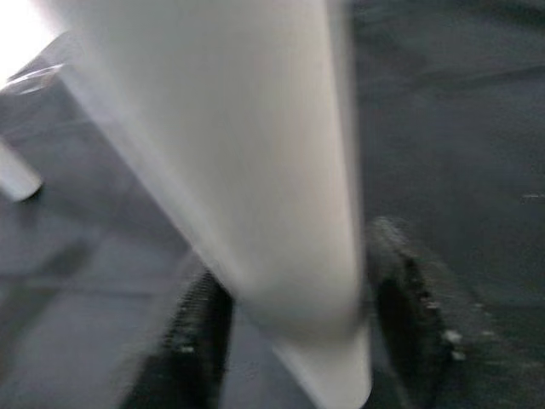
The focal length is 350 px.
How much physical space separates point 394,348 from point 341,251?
0.03 m

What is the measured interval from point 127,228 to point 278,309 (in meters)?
0.20

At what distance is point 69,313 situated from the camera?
207mm

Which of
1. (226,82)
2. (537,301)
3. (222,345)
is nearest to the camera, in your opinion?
(226,82)

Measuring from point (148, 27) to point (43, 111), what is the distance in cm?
49.5

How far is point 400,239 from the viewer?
77mm

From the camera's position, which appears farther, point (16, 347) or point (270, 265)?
point (16, 347)

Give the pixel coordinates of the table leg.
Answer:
[256,170]

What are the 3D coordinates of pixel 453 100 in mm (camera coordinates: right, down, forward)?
(131, -73, 249)

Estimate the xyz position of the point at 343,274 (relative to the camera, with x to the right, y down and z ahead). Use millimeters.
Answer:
(15, 15, 71)

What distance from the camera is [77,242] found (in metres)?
0.25

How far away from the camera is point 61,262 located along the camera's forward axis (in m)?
0.24

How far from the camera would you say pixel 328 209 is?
0.06m

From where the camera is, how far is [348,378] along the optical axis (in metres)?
0.10

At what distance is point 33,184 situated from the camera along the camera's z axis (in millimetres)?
314

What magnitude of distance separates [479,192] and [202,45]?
0.19m

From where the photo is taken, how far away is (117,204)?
26.8 centimetres

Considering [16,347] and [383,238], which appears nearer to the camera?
[383,238]
